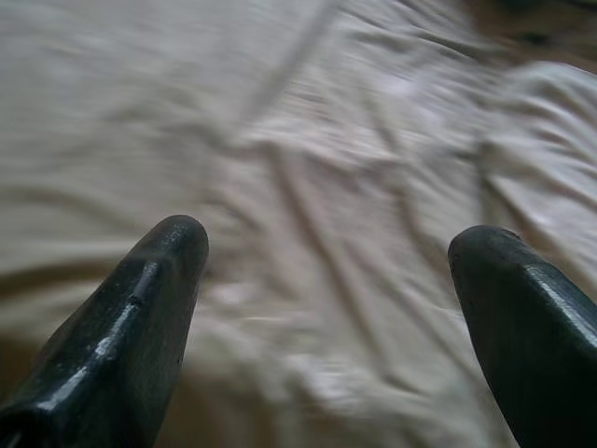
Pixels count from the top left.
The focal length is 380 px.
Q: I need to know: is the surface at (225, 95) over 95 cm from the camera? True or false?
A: False
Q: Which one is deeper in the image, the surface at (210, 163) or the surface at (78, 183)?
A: The surface at (210, 163)
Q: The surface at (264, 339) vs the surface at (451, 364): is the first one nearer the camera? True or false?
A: True
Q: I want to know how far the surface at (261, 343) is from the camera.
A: 29.3 cm
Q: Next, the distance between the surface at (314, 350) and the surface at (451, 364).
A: 13.6 cm
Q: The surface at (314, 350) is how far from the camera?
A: 30.5 cm
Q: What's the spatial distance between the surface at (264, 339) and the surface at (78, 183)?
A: 20.1 cm
